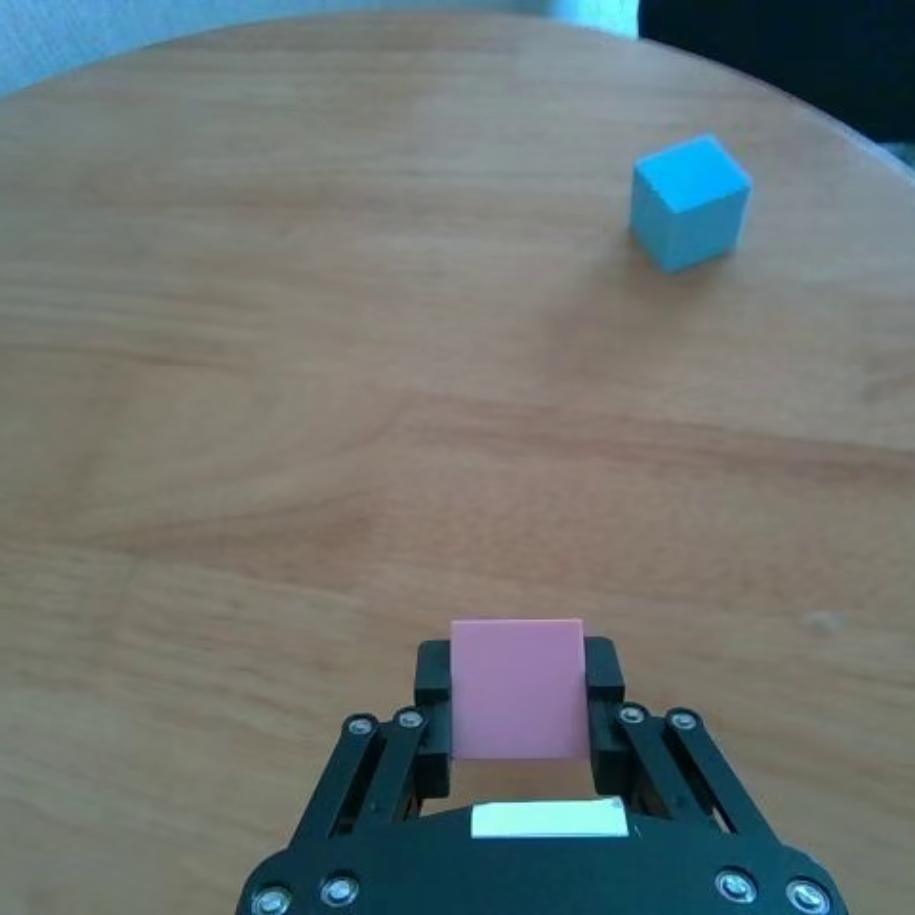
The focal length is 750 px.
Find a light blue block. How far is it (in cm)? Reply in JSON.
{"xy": [691, 201], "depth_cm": 25.5}
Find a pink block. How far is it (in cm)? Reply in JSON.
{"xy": [517, 687], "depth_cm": 16.1}
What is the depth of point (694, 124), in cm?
31.7
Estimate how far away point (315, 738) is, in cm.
21.0
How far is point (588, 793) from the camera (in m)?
0.196
